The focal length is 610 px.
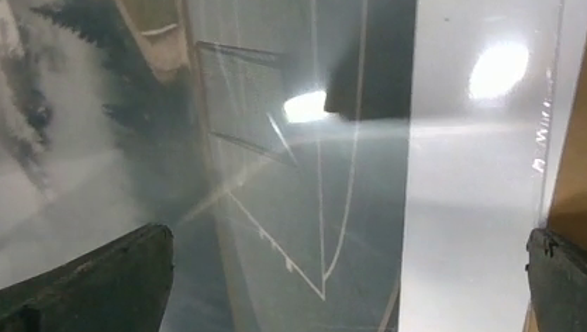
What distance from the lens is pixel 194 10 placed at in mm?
177

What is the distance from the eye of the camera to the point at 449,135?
0.477 feet

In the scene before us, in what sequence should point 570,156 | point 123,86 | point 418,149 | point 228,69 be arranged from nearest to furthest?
point 570,156 < point 418,149 < point 228,69 < point 123,86

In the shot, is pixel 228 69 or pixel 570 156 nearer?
pixel 570 156

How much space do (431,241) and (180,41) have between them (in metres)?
0.09

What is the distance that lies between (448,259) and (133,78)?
4.66 inches

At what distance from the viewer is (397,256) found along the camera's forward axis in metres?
0.18

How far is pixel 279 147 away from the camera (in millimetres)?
183

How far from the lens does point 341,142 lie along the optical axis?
16.8cm

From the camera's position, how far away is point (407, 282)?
0.18 meters

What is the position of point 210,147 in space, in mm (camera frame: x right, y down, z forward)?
(-26, -6, 201)

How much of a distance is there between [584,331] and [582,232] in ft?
0.12

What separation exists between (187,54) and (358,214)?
2.75 inches

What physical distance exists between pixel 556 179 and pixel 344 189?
0.06 m

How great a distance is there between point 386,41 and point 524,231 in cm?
5.7

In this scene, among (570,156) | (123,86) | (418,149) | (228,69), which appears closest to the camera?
(570,156)

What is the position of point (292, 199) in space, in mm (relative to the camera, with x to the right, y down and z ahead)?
(0, 10, 190)

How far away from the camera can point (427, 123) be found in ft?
0.48

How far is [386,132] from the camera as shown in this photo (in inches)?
6.19

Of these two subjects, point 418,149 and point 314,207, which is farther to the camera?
point 314,207

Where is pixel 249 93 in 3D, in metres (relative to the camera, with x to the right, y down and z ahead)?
(-0.012, -0.021, 0.180)

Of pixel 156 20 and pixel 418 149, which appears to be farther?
pixel 156 20

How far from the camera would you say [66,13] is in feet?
0.70
